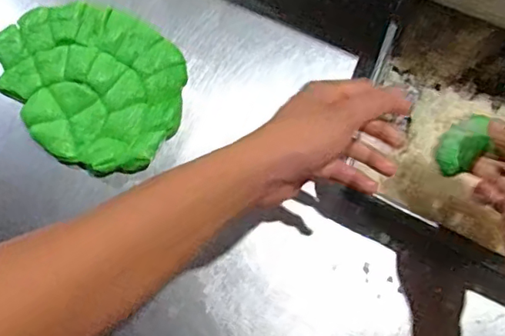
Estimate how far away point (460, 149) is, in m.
0.442
